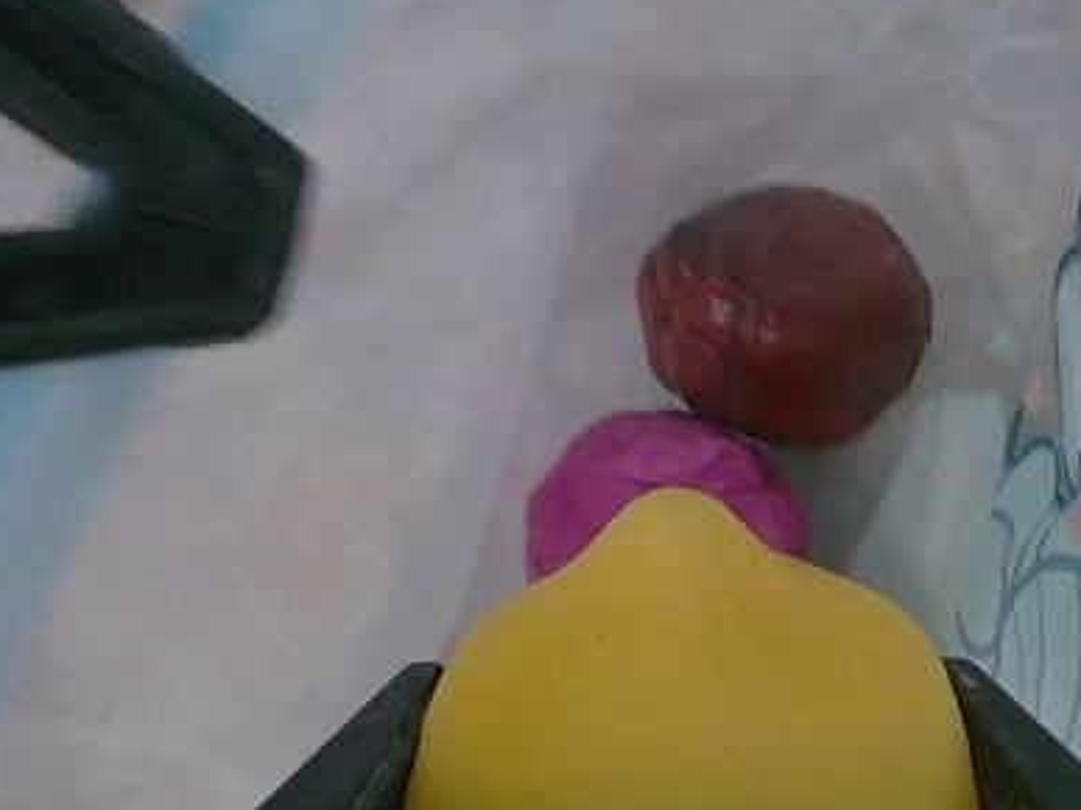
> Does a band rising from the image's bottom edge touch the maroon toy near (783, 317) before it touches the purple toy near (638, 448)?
no
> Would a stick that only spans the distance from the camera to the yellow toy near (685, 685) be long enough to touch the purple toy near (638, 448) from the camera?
no
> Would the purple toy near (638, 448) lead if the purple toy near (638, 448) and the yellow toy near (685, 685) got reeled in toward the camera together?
no
